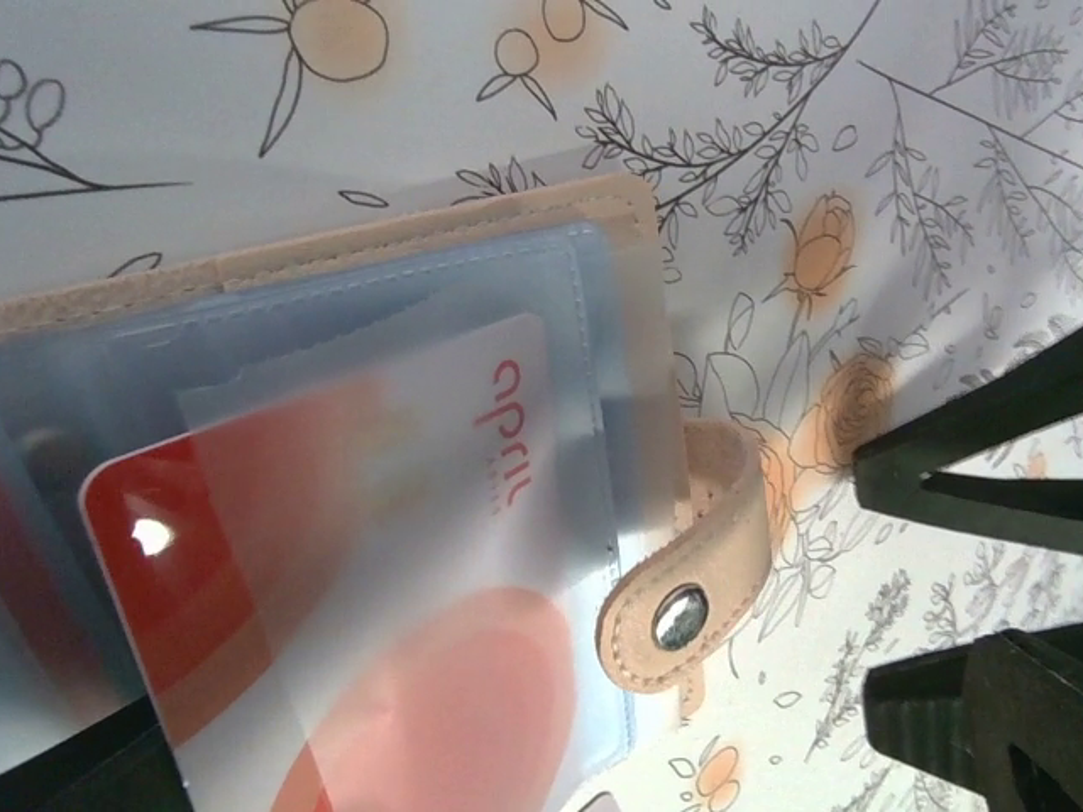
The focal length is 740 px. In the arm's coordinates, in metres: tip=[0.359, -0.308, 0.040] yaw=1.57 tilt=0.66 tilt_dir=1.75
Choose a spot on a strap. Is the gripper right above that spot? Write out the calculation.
Strap: pixel (714, 562)
Where the gripper would land: (626, 653)
Offset right in the picture ≈ 0.016 m
Offset up in the picture ≈ 0.007 m
Picture right, in the arm's axes = (cos(yaw), sin(yaw)) = (cos(1.57), sin(1.57)) = (0.001, 1.000)
Picture up, in the arm's axes = (-sin(yaw), cos(yaw)) = (-1.000, 0.001)
Move = offset right · picture right + offset up · picture up = 0.016 · (0.001, 1.000) + 0.007 · (-1.000, 0.001) = (-0.007, 0.016) m
Goal = tip + move = (0.359, -0.308) + (-0.007, 0.016) = (0.352, -0.292) m
Length of the move = √((-0.007)² + 0.016²) = 0.017 m
Lined up (within 0.02 m)? 0.017 < 0.02, so yes
